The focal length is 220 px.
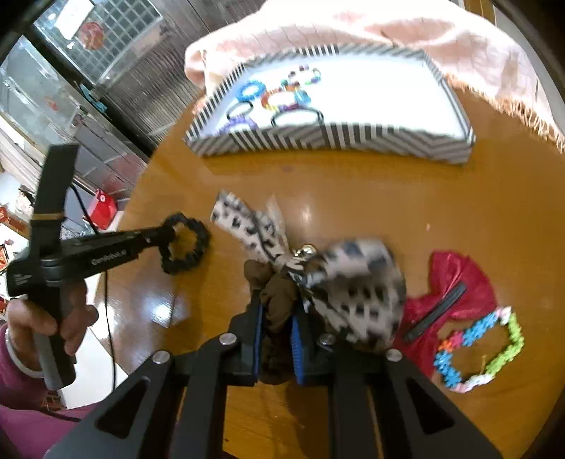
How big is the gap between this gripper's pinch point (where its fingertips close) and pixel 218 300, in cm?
7.5

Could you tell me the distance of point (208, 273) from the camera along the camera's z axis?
0.646 feet

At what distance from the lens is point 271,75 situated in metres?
0.304

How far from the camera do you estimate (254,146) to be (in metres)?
0.227

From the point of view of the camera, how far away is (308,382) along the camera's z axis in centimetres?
6.4

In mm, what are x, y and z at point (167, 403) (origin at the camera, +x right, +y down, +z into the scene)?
(-34, 51, 48)

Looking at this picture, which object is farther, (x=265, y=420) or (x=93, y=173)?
(x=93, y=173)

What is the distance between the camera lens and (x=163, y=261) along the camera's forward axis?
0.211 m

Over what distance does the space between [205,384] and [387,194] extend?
0.180 meters

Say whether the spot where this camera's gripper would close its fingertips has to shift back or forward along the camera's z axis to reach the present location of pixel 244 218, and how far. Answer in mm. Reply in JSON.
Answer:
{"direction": "forward", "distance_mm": 19}

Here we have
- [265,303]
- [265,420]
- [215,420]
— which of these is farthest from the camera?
[265,420]

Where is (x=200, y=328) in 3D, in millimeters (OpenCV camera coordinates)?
(-67, 79, 178)

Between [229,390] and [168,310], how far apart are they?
0.104 meters

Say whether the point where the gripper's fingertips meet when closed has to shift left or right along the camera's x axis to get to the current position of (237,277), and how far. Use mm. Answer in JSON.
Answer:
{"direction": "left", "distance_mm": 32}

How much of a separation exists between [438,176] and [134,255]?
0.265m

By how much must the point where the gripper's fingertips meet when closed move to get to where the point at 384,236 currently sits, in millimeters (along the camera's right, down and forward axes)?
(85, -41, 22)

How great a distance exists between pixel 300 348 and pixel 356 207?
0.428 feet

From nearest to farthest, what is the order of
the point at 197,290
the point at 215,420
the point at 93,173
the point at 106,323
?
the point at 215,420
the point at 197,290
the point at 106,323
the point at 93,173

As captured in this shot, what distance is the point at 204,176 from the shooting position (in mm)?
256

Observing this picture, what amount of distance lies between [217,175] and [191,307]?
0.154 m

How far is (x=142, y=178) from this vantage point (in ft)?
1.101

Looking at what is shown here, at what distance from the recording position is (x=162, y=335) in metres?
0.190

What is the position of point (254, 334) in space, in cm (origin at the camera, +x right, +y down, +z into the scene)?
(-0.7, 3.7, 8.1)

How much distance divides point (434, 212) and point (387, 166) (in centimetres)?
6.1

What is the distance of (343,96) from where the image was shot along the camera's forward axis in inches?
8.72

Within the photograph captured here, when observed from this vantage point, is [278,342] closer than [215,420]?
No

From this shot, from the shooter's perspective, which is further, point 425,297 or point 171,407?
point 425,297
